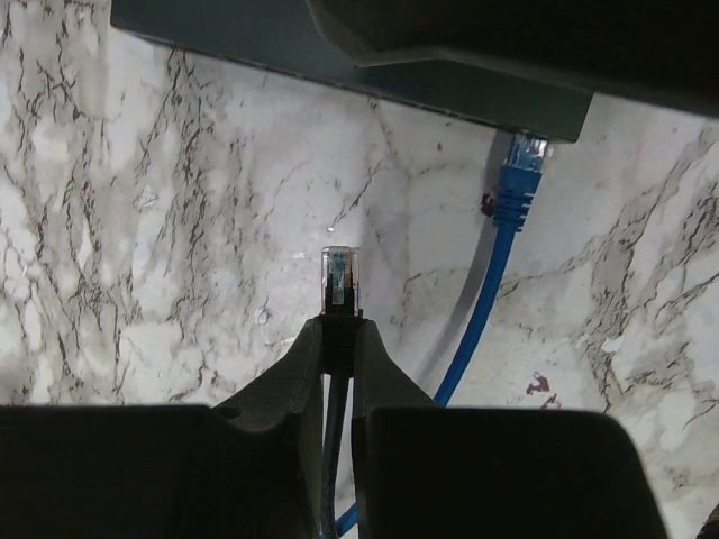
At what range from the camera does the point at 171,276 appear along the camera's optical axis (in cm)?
19.0

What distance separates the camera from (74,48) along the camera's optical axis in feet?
0.564

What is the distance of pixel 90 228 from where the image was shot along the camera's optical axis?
189 millimetres

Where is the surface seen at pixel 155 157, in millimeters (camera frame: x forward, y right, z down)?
(179, -85, -48)

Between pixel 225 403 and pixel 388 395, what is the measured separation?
0.030m

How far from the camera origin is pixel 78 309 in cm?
19.8

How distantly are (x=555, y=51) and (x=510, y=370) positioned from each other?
0.155m

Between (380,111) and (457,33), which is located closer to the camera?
(457,33)

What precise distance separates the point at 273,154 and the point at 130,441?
15.5 cm

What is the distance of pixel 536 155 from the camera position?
0.149 m

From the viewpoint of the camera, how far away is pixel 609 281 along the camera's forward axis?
17.3cm

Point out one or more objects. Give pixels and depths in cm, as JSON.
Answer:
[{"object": "plug", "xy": [339, 275], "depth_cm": 13.7}, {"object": "counter", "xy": [157, 225], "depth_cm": 18.5}]

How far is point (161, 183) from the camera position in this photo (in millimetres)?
181

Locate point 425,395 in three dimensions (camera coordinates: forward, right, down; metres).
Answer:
(0.085, 0.012, 0.023)

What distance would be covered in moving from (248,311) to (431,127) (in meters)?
0.107

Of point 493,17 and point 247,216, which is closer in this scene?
point 493,17

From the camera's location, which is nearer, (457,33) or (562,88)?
(457,33)

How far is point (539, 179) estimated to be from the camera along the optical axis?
5.96 inches
